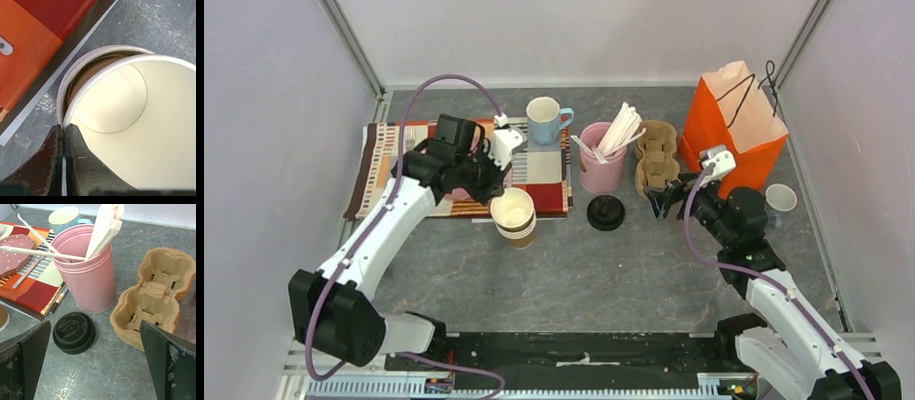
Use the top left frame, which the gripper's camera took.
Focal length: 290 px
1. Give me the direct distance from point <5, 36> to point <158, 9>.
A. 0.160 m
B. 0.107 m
A.
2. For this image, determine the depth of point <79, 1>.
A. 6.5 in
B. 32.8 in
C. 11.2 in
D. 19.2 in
C.
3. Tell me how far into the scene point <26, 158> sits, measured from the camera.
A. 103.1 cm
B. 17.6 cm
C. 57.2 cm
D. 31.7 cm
D.
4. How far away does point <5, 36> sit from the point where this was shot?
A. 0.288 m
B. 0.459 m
A.
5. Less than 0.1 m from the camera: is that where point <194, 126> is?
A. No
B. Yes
A.
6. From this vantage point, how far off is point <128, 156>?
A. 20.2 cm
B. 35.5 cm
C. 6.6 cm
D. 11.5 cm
A.
